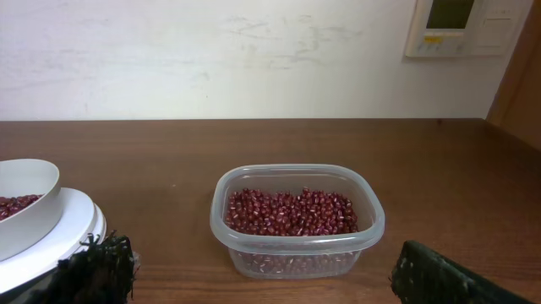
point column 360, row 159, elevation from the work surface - 0.0 inches
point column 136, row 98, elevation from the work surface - 2.0 inches
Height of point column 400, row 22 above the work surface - 8.1 inches
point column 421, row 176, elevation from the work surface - 0.0 inches
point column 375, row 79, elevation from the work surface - 3.6 inches
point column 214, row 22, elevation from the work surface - 7.9 inches
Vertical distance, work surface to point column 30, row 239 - 2.0 inches
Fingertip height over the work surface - 6.7 inches
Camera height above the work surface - 9.8 inches
